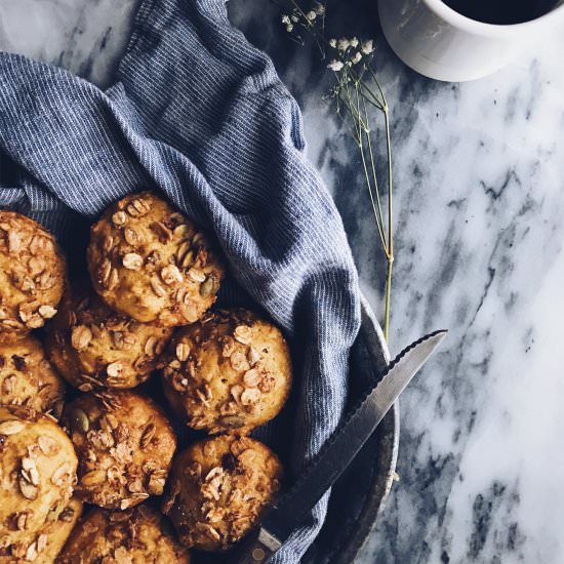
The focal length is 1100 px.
To fit around the golden brown muffin seen at (153, 262), the fingers should spread 7.0 cm.
The golden brown muffin seen at (153, 262) appears at a camera distance of 54.7 cm.
Measured from the camera, the thin flower stem seen at (389, 226) is 64.4 cm away.
